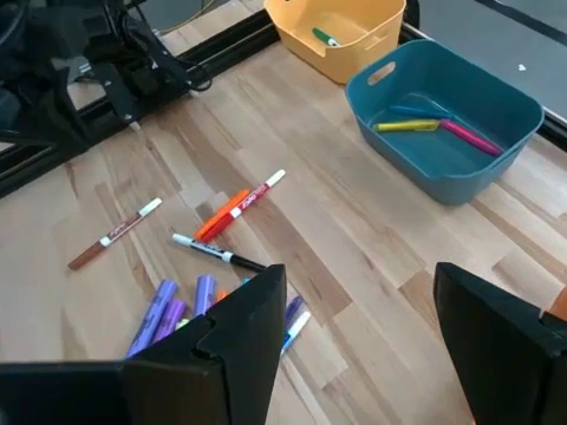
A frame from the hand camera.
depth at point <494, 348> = 7.0 centimetres
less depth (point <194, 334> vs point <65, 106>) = point <194, 334>
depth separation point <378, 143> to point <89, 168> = 15.1 centimetres
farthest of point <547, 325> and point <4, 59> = point <4, 59>
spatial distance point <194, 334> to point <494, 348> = 5.7 centimetres
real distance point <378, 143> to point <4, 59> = 37.5 centimetres
